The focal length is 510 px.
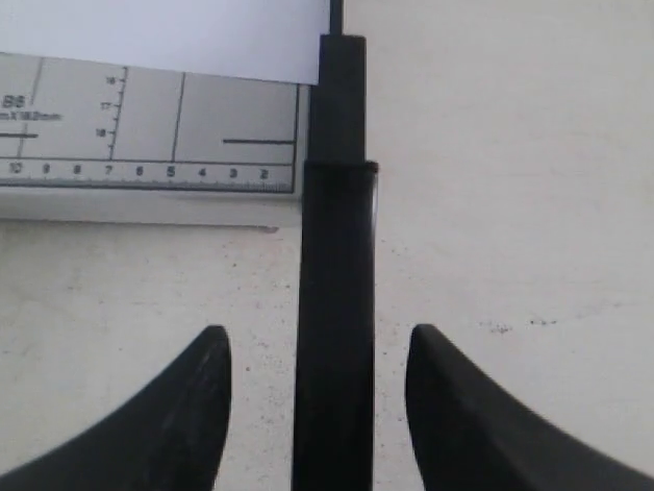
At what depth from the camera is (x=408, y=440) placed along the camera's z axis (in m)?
0.180

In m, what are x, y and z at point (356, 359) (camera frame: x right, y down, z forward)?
(0.007, 0.026, 0.119)

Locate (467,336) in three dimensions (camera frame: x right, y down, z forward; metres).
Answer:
(0.051, 0.033, 0.189)

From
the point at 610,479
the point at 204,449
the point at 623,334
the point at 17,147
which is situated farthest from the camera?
the point at 623,334

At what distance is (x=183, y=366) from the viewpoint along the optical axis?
95mm

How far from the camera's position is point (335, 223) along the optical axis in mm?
127

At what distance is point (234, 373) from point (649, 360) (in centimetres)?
14.7

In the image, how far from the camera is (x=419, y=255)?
0.197 meters

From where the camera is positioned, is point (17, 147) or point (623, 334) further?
point (623, 334)

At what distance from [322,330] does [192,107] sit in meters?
0.096

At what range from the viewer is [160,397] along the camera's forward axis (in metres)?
0.085

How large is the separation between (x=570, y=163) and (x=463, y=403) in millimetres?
156

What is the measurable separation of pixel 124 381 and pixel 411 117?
15.1 cm

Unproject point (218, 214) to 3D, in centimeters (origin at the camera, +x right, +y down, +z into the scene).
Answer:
(-3.8, -1.1, 18.0)

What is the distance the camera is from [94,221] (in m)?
0.201

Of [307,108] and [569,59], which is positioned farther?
[569,59]

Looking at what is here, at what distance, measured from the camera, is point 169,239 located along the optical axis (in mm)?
199

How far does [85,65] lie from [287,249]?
0.317 ft

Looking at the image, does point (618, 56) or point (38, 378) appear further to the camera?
point (618, 56)

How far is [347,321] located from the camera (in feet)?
0.398

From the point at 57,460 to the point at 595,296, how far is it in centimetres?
18.4

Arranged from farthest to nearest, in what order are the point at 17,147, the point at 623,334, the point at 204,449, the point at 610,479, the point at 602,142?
the point at 602,142
the point at 623,334
the point at 17,147
the point at 204,449
the point at 610,479

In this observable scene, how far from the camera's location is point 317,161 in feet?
0.435
